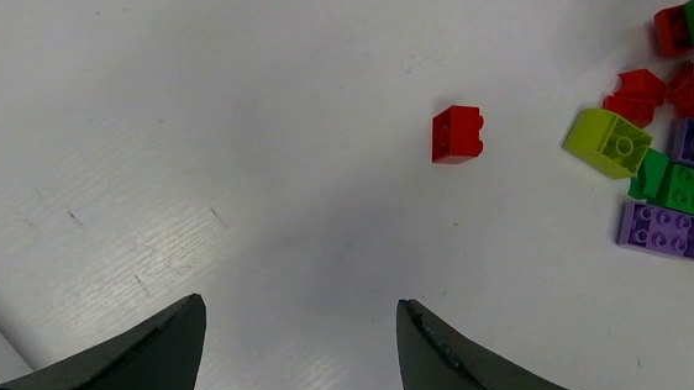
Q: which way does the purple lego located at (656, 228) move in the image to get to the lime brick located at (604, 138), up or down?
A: up
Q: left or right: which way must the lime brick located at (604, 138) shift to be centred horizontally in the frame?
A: left
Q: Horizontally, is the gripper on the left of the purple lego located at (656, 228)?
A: yep
